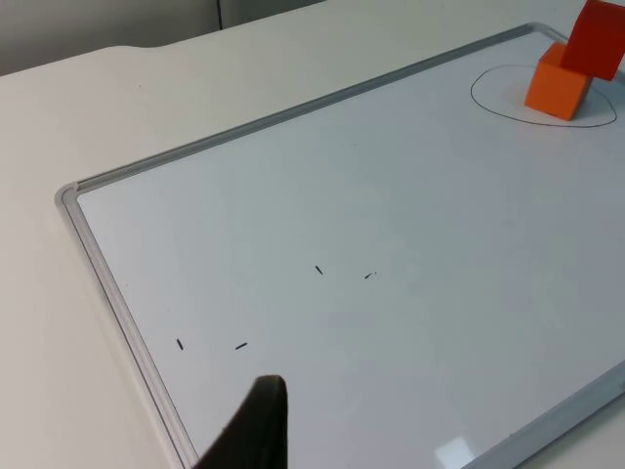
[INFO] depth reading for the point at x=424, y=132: 60.3 cm
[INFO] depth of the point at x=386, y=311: 45.8 cm
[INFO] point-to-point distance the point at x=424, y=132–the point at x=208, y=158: 21.6 cm
